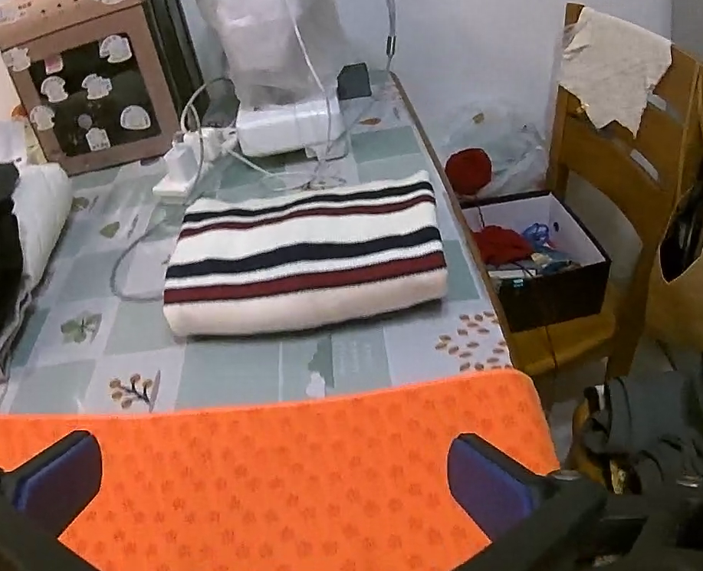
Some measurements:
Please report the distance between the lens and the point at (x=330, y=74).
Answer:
About 80.3cm from the camera.
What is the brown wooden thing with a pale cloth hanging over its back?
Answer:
A chair
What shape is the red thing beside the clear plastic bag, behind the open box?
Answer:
Round, like a ball
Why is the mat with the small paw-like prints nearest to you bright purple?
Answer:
That mat isn't purple; it's bright orange.
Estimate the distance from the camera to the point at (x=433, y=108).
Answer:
The camera is 115.6cm from the point at (x=433, y=108).
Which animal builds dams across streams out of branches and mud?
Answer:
Beavers build dams across streams out of branches and mud.
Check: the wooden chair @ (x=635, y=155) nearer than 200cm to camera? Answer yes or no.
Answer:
Yes.
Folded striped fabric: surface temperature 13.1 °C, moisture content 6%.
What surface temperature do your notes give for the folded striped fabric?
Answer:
The folded striped fabric's surface temperature is given as 13.1 °C.
